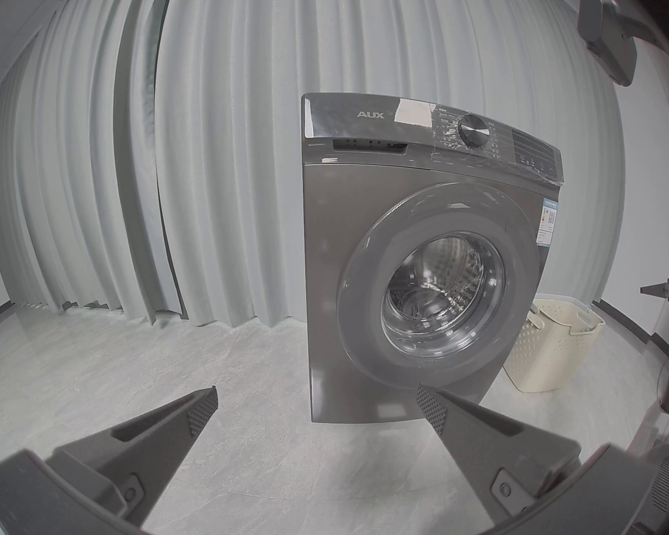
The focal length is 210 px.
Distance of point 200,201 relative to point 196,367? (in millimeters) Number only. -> 751
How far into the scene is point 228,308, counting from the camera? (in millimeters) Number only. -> 1001
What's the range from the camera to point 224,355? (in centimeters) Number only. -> 84.8
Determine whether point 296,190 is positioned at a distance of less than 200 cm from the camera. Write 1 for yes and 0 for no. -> 1
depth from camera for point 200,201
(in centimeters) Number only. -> 81.8
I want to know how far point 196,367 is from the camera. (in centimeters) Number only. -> 75.3
